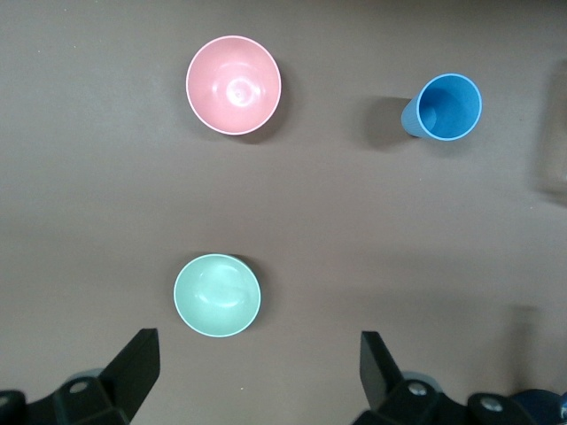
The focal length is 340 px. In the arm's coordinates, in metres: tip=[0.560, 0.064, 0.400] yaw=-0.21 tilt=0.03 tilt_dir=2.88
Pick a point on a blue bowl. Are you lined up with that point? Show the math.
Blue bowl: at (217, 298)
Spot straight below the gripper: (283, 222)
Error right in the picture ≈ -0.114 m
Error up in the picture ≈ -0.131 m
Picture right, in the arm's axes = (cos(yaw), sin(yaw)) = (cos(-0.21), sin(-0.21)) = (0.978, -0.208)
Picture up, in the arm's axes = (-sin(yaw), cos(yaw)) = (0.208, 0.978)
Move = error right * picture right + error up * picture up = -0.114 * (0.978, -0.208) + (-0.131) * (0.208, 0.978) = (-0.139, -0.104) m
Target = tip + move = (0.560, 0.064) + (-0.139, -0.104) = (0.421, -0.040) m
Length of the move = sqrt((-0.139)^2 + (-0.104)^2) = 0.174 m
Lined up (within 0.02 m)? 0.174 >= 0.02, so no
